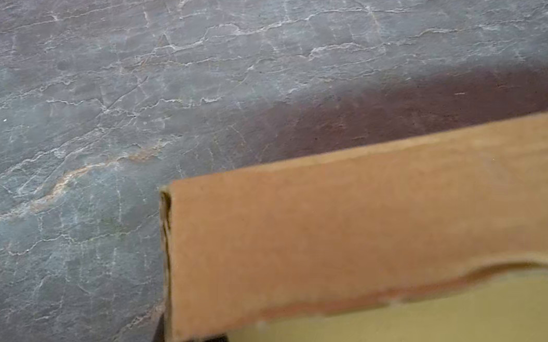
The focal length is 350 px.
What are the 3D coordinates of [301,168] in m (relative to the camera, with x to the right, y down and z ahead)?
(0.005, -0.001, 0.089)

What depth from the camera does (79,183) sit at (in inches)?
9.12

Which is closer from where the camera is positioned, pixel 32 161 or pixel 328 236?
pixel 328 236

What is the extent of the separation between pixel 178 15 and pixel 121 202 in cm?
18.0

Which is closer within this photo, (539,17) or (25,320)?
(25,320)

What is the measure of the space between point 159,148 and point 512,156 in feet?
0.674

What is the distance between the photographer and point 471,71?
0.283 m

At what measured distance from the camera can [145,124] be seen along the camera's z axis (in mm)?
256

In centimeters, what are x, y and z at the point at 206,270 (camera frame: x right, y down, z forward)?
(-1.4, 1.8, 7.0)

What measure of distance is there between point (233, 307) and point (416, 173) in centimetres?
4.9

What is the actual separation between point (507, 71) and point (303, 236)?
0.877 feet

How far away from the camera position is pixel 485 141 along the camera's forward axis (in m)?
0.095

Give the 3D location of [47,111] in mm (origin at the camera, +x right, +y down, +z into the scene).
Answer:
(-190, -46, 258)

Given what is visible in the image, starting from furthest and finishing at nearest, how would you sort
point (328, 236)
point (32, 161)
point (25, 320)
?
point (32, 161)
point (25, 320)
point (328, 236)

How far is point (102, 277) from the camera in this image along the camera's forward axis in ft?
0.674

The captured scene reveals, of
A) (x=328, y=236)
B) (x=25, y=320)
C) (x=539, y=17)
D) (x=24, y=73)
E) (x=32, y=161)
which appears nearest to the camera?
(x=328, y=236)

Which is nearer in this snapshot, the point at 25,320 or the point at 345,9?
the point at 25,320

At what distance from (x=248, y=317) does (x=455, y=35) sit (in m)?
0.298

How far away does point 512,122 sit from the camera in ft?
0.327

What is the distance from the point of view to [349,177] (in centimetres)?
8.8

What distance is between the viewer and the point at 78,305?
7.79 inches

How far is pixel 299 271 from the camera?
7.1cm

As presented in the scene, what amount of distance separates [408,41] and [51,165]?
11.39 inches
